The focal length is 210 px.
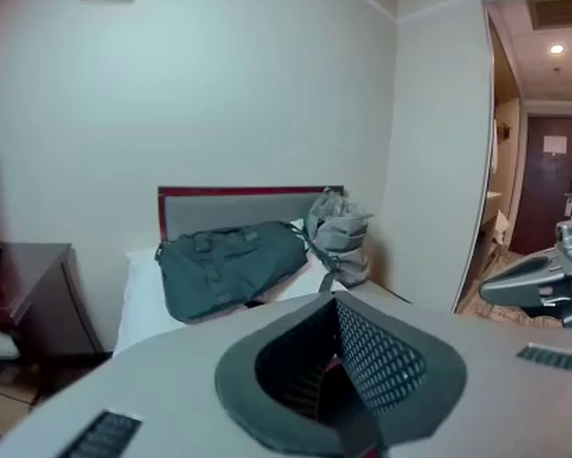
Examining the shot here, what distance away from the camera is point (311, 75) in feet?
2.82

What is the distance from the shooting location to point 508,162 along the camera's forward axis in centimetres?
156.0

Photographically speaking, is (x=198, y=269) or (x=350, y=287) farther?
(x=350, y=287)

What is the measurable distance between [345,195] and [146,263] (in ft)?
3.35

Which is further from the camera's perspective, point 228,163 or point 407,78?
point 407,78

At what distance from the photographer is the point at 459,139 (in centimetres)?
85.9

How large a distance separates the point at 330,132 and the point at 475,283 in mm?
1792

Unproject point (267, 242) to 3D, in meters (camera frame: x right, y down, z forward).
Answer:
(-0.067, 0.052, 0.799)

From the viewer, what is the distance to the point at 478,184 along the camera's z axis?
2.725 ft

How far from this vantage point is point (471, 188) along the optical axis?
86.9 centimetres

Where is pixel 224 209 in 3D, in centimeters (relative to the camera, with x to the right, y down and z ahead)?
(-25.2, -7.6, 87.4)

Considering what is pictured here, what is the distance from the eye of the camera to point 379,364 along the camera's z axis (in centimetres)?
7.2

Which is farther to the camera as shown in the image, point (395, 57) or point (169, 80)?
point (395, 57)

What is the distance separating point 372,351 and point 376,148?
1381 mm

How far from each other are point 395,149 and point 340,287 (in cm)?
105.3

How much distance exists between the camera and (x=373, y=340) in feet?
0.25

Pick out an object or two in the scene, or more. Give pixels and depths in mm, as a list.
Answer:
- headboard (252, 198): 912 mm

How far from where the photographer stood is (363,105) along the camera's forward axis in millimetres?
1054
